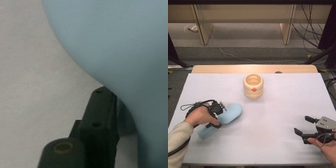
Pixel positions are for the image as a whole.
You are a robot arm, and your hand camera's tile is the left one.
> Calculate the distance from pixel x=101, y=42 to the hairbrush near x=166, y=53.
1.7 cm
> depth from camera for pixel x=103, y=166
7.1 cm
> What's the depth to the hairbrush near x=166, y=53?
6.4 cm
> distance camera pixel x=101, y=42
6.8 cm
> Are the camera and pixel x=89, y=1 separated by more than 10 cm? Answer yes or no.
no
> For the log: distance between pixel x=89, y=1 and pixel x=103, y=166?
4.4 cm
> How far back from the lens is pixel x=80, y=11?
6.8 cm
